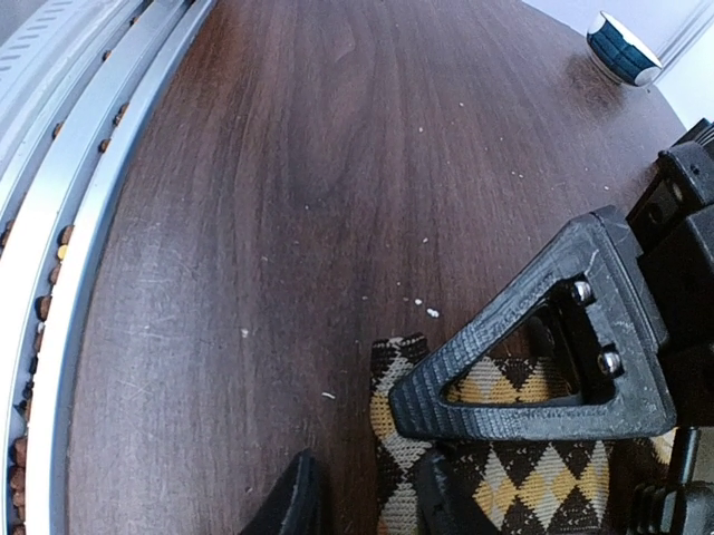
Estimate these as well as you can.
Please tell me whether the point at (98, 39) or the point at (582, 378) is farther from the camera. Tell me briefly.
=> The point at (98, 39), by depth.
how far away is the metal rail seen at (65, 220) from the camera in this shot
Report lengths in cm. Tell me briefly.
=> 11.2 centimeters from the camera.
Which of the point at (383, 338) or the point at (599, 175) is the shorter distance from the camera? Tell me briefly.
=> The point at (383, 338) is closer to the camera.
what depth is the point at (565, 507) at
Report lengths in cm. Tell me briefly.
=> That's 11.3 centimeters.
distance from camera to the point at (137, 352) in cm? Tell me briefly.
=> Maybe 10.4 centimeters.
